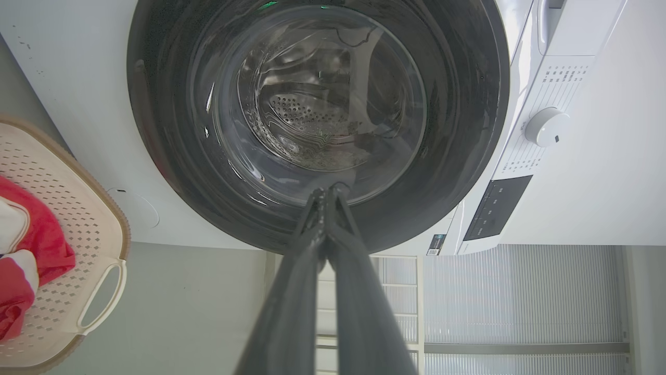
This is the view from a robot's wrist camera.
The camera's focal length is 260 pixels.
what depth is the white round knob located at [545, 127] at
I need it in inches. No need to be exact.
Around 15 in.
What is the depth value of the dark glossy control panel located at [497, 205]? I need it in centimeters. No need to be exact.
Its depth is about 48 cm.
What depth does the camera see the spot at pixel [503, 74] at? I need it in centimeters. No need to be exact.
29 cm.
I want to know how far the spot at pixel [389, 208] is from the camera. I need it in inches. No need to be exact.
Around 17 in.
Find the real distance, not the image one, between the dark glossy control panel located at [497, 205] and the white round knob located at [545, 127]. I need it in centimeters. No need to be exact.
Close to 17 cm.
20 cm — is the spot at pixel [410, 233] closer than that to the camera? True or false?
False.
